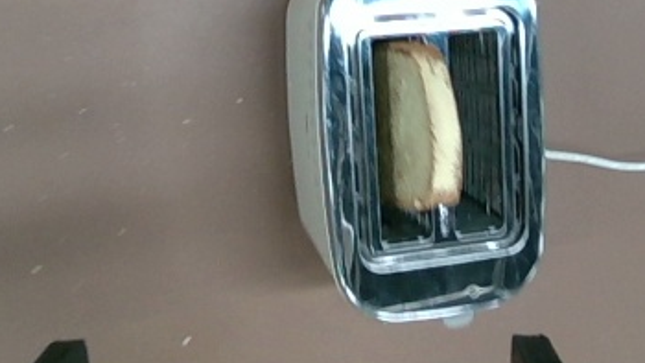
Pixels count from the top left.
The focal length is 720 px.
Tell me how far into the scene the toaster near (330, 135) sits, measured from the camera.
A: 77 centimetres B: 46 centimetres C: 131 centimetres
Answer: B
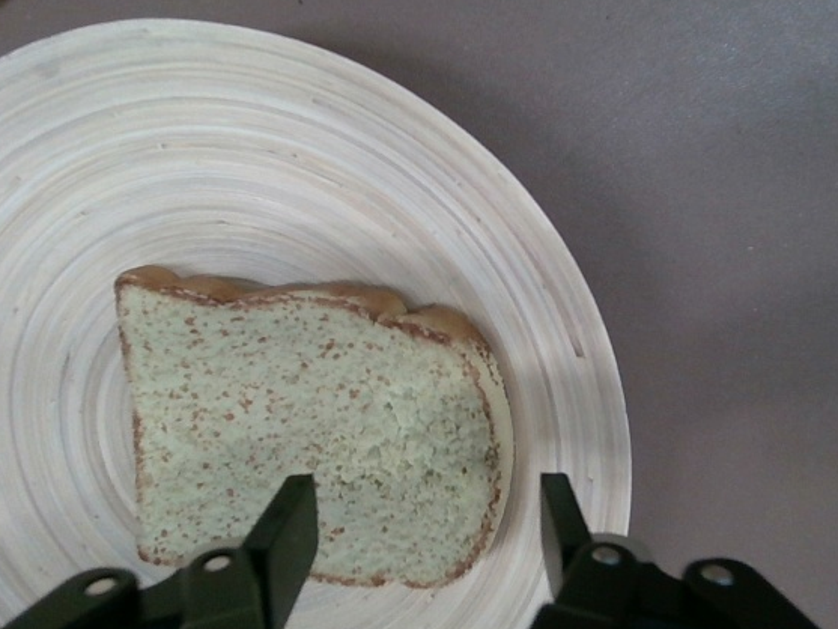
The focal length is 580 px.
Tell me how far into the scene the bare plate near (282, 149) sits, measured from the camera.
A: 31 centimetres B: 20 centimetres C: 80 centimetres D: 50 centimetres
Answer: B
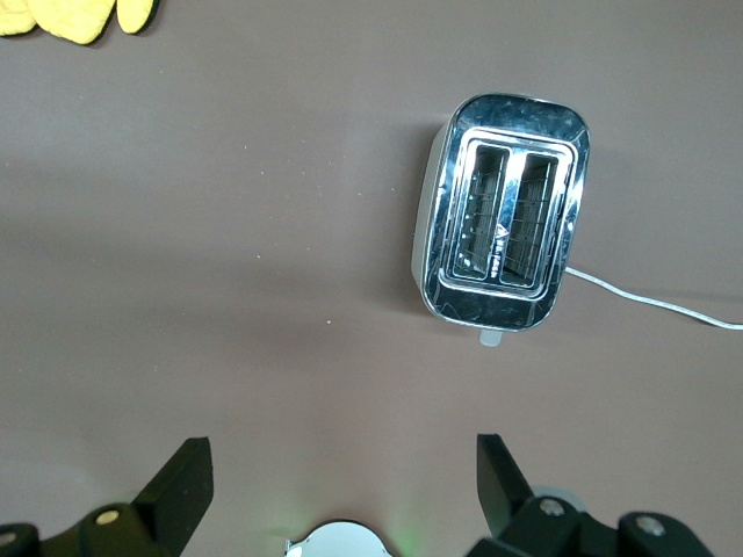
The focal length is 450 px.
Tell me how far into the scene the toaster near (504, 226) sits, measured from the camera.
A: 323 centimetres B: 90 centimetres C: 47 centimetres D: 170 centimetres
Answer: C
